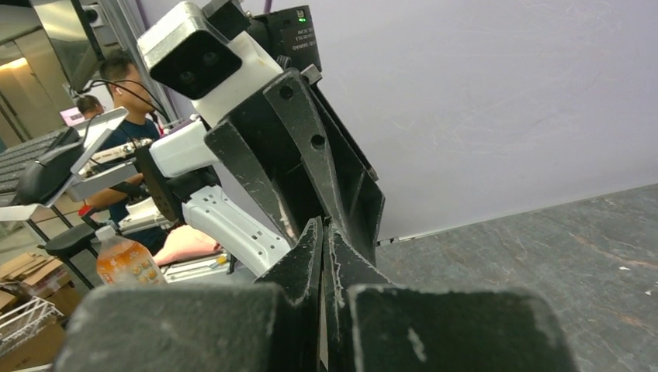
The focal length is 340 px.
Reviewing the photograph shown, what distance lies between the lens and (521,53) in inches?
23.54

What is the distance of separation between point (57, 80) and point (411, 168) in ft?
14.235

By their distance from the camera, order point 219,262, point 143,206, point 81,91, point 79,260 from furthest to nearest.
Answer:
point 79,260, point 143,206, point 219,262, point 81,91

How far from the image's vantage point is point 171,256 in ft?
2.950

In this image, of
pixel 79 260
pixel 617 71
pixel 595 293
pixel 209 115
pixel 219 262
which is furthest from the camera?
pixel 79 260

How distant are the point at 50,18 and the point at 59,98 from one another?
390.6cm

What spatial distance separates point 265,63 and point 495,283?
0.477 metres

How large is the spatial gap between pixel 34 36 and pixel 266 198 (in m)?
4.661

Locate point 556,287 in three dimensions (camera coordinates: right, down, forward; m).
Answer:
(0.320, 0.140, 0.463)

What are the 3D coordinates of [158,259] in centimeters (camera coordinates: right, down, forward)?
(-45.8, 19.6, 90.6)

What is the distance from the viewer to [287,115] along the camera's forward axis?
0.611ft

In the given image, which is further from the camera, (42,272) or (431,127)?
(42,272)

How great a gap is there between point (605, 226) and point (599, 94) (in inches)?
9.90

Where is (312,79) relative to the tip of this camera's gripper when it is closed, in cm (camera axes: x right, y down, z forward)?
(-0.7, -7.9, 4.6)

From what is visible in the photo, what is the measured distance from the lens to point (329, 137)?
19.7 centimetres

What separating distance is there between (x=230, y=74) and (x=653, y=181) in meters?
0.771

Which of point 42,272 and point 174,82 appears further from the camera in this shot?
point 42,272

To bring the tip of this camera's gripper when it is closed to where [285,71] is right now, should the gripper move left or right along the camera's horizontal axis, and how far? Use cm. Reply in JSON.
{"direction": "left", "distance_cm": 2.2}

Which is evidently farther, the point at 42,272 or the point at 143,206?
the point at 42,272

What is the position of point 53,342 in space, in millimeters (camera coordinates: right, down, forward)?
(-1647, 932, 1998)

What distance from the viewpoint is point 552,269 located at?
0.496 m

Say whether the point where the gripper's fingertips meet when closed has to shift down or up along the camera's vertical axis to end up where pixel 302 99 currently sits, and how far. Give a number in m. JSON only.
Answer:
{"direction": "up", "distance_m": 0.065}

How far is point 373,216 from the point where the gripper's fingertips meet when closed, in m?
0.057

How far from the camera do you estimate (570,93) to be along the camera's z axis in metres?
0.618

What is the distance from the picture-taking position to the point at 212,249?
2.863ft

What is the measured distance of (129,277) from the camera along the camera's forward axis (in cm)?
66.1

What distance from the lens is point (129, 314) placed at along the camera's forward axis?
3.2cm
